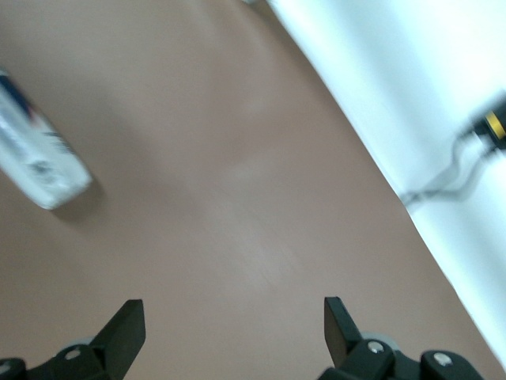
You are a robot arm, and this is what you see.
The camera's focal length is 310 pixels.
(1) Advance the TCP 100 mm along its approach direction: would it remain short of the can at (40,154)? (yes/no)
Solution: Yes.
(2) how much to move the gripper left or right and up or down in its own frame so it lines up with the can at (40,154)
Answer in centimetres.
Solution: 26.6 cm left; 8.0 cm up.
